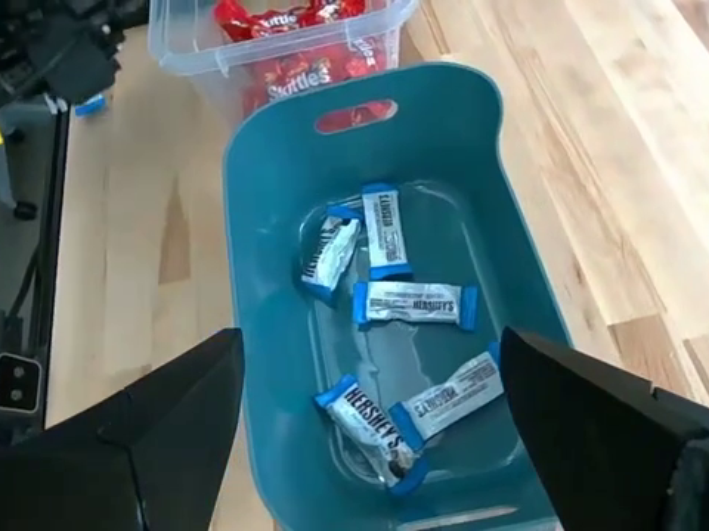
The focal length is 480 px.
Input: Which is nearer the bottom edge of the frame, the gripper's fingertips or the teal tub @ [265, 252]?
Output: the gripper's fingertips
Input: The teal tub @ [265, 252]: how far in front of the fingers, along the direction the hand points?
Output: about 23.8 centimetres
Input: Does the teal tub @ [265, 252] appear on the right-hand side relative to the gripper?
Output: no
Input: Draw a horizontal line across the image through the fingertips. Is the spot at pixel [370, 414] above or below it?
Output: below
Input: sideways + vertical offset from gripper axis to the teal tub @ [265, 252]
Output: 6.1 centimetres left, 6.0 centimetres down
